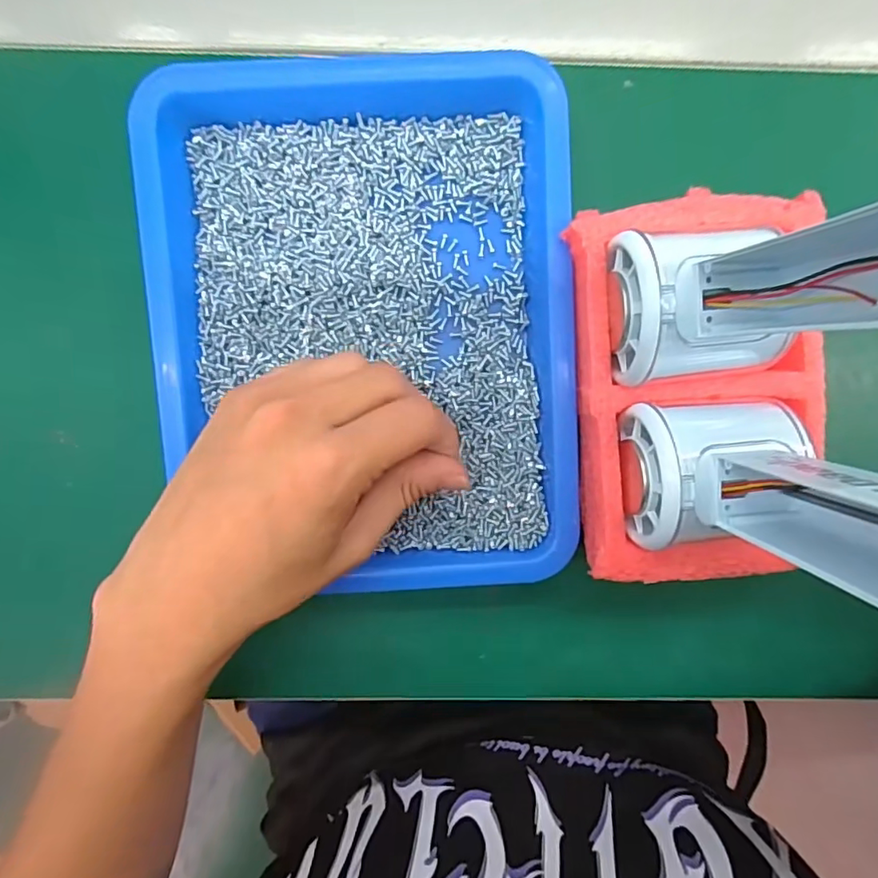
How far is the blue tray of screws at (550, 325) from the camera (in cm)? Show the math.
Endpoints: (353, 56), (353, 591)
Real size ≈ 23.2 cm
Size in the image = 591 − 56 = 535 px
Focal length ≈ 540 px
Distance = focal length × real size / size in the image = 540 × 23.2 / 535 = 23.4 cm
